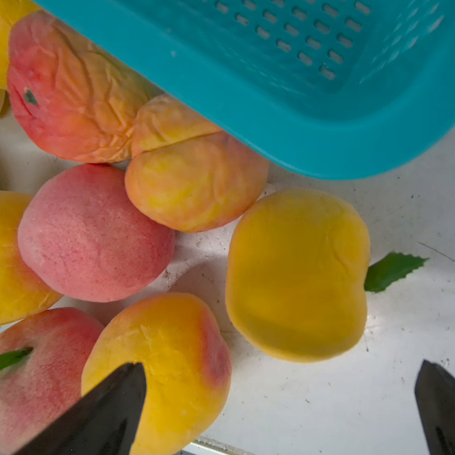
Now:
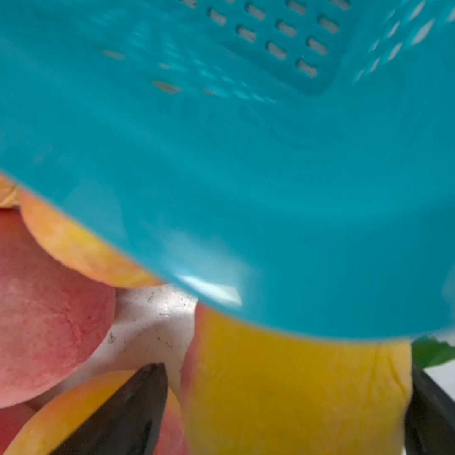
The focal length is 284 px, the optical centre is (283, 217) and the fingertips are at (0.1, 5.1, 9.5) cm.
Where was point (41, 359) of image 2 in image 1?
[133, 266]
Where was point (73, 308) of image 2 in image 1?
[153, 235]
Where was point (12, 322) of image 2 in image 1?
[119, 236]
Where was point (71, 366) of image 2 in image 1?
[149, 278]
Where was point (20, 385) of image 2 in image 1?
[119, 281]
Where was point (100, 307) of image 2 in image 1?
[168, 240]
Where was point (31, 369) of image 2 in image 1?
[127, 271]
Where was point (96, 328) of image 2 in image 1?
[165, 254]
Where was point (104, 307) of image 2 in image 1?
[170, 241]
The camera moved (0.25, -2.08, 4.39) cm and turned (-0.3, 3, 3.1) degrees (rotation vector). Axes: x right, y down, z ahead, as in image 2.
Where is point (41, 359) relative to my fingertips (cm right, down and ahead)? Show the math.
Match in image 1: (133, 266)
Lens distortion: small
Without the rotation = (133, 266) rotated by (0.3, -3, -3.1) degrees = (117, 275)
Parallax in y = 275 - 359 = -84 px
Pixels from centre = 275 - 217 = 58 px
Depth = (focal length · move down - pixels from centre · move ahead) / parallax = (284 · (-2.08) - 58 · 4.39) / (-84) = (-590.72 - 254.62) / (-84) = -845.34 / (-84) = 10.1 cm
Right of the camera ≈ -8.6 cm
Down from the camera ≈ 4.7 cm
Offset = (right, down, depth) - fingertips = (-8.6, 4.7, 10.1) - (0.1, 5.1, 9.5) = (-8.7, -0.4, 0.6) cm
Between the fingers? no
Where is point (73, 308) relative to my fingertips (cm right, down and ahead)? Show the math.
Match in image 1: (153, 235)
Lens distortion: small
Without the rotation = (153, 235) rotated by (0.3, -3, -3.1) degrees = (136, 242)
Parallax in y = 242 - 308 = -66 px
Pixels from centre = 242 - 217 = 25 px
Depth = (focal length · move down - pixels from centre · move ahead) / parallax = (284 · (-2.08) - 25 · 4.39) / (-66) = (-590.72 - 109.75) / (-66) = -700.47 / (-66) = 10.6 cm
Right of the camera ≈ -7.8 cm
Down from the camera ≈ 3.2 cm
Offset = (right, down, depth) - fingertips = (-7.8, 3.2, 10.6) - (0.1, 5.1, 9.5) = (-7.9, -1.9, 1.1) cm
Between the fingers? no
